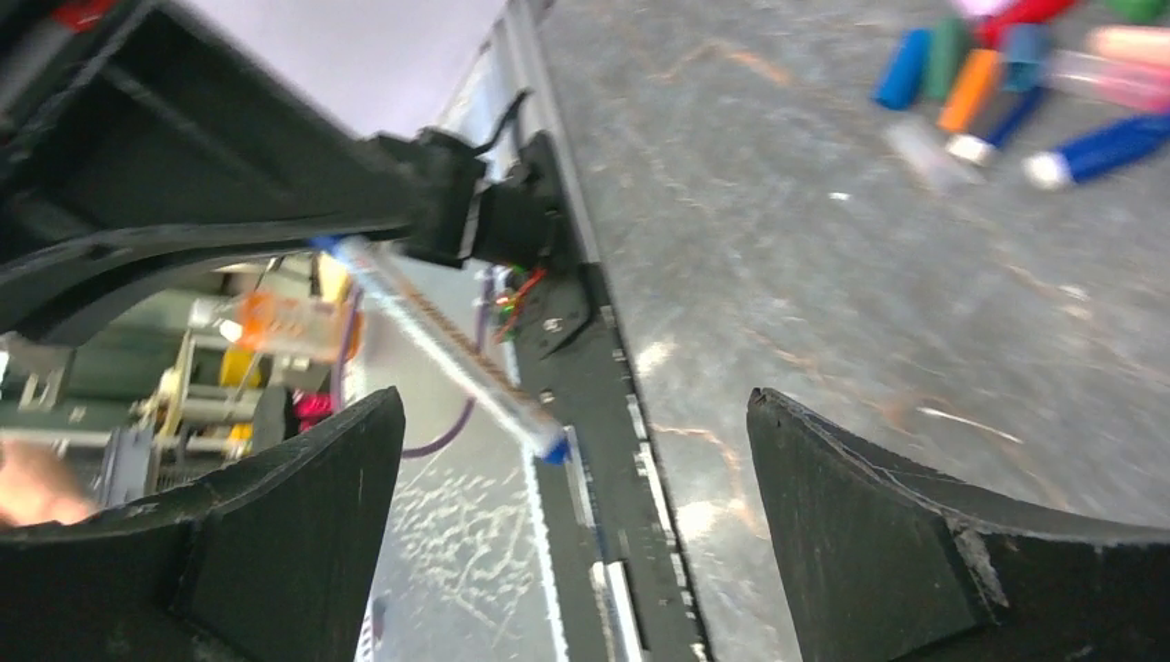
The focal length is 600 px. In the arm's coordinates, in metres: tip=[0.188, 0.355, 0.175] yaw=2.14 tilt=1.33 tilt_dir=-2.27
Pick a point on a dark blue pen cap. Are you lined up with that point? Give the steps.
Dark blue pen cap: pixel (896, 93)
Going straight down, the gripper lands at: (883, 445)
Offset right in the picture ≈ 0.034 m
Offset up in the picture ≈ 0.150 m
Picture right, in the arm's axes = (cos(yaw), sin(yaw)) = (cos(2.14), sin(2.14)) = (-0.539, 0.842)
Picture up, in the arm's axes = (-sin(yaw), cos(yaw)) = (-0.842, -0.539)
Move = offset right × picture right + offset up × picture up = 0.034 × (-0.539, 0.842) + 0.150 × (-0.842, -0.539) = (-0.145, -0.052) m
Target = tip + move = (0.188, 0.355) + (-0.145, -0.052) = (0.043, 0.303) m
Distance to move = √((-0.145)² + (-0.052)²) = 0.154 m
Lined up (within 0.02 m)? 0.154 ≥ 0.02, so no
